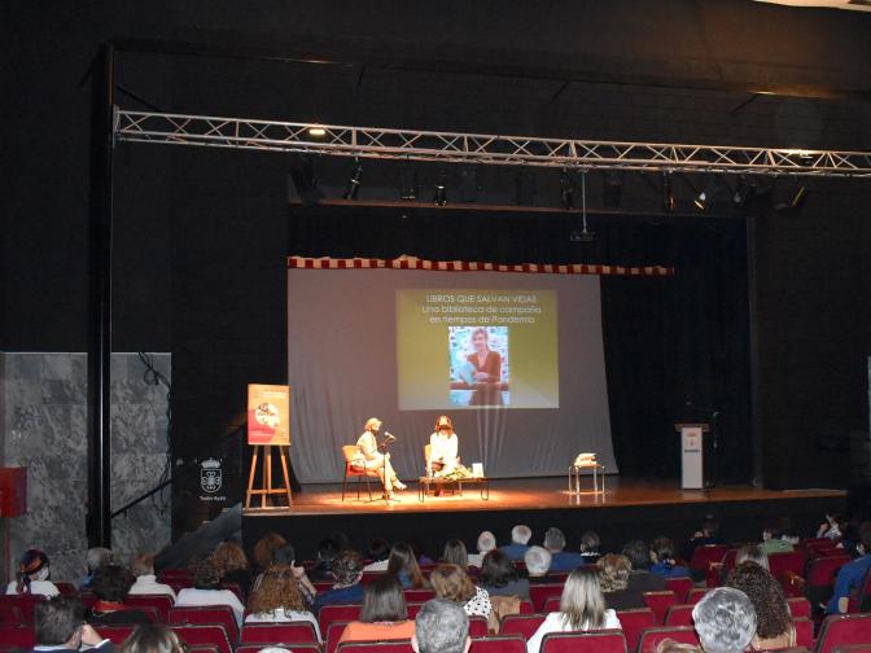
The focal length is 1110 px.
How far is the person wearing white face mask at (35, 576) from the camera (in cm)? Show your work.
Endpoints: (5, 592), (59, 592)
True span: about 30.8 cm
Span in the image = 59 - 5 = 54 px
Distance = focal length * true span / span in the image = 1110 * 30.8 / 54 = 633.1 cm
